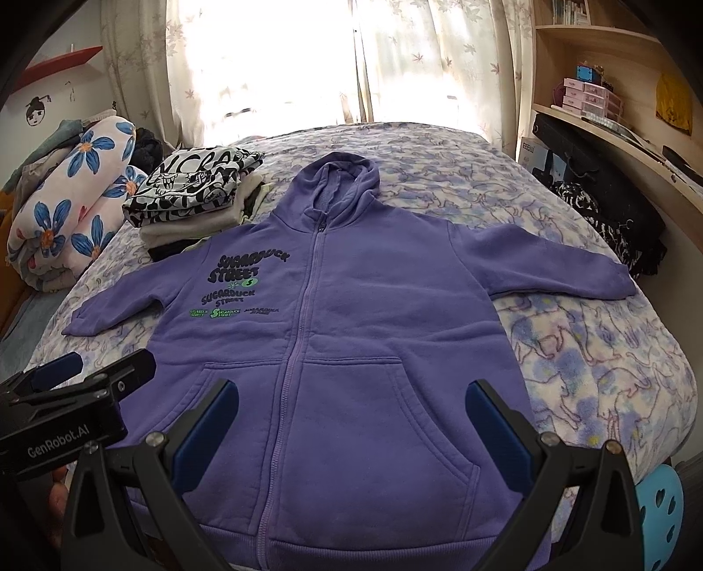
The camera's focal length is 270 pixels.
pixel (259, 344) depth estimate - 0.314 m
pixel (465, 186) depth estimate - 0.606 m
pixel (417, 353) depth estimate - 0.286 m
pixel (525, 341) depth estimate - 0.297 m
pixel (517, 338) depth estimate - 0.303 m
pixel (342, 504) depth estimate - 0.170 m
